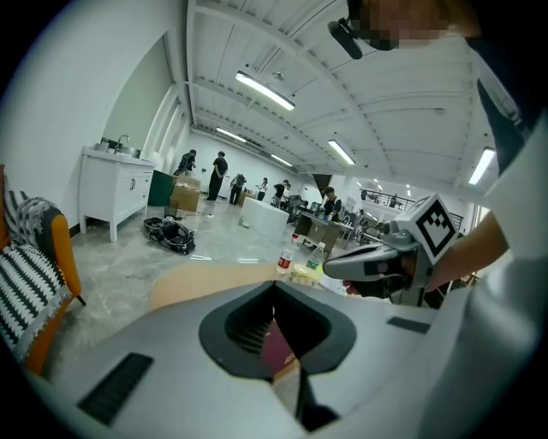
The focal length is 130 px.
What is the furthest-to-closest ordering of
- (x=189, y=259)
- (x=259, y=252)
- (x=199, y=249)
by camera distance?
(x=259, y=252), (x=199, y=249), (x=189, y=259)

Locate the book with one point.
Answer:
(276,348)

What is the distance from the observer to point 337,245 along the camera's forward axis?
13.184 feet

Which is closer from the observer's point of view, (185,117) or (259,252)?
(259,252)

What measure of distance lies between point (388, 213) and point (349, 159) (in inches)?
133.19

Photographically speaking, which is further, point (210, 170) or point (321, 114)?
point (210, 170)

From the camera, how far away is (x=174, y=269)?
15.87 inches

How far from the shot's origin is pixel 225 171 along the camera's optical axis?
4.030 metres

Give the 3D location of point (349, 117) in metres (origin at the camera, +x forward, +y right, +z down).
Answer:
(1.908, 1.539, -2.003)

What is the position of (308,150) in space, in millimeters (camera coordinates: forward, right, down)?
(4256, 1348, -2478)

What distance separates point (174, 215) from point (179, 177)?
114.6 cm

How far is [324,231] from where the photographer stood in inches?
87.68

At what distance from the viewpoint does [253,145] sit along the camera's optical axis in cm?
484.9

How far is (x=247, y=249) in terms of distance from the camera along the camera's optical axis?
1803 millimetres

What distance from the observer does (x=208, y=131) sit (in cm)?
430.7

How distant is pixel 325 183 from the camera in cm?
529.9

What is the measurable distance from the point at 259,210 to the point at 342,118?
2653 millimetres

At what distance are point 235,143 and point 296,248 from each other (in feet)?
15.597
